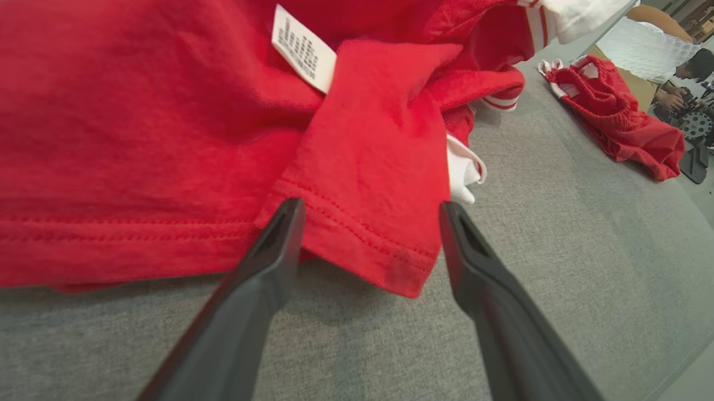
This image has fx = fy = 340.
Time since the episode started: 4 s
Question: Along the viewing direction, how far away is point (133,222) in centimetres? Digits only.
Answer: 11.0

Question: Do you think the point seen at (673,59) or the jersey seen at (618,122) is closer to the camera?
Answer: jersey

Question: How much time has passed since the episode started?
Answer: 4 seconds

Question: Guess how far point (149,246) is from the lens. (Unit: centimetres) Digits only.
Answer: 10.9

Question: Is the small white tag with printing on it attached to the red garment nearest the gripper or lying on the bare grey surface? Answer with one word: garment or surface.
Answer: Garment

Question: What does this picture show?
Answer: Two dark gripper fingers are open around part of a red garment with white trim on a grey surface, with another red garment further back.

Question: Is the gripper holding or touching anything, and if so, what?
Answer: Its open fingers are around a flap of red fabric, but it doesn't clearly have a grip on it.

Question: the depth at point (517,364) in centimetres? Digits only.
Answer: 6.3

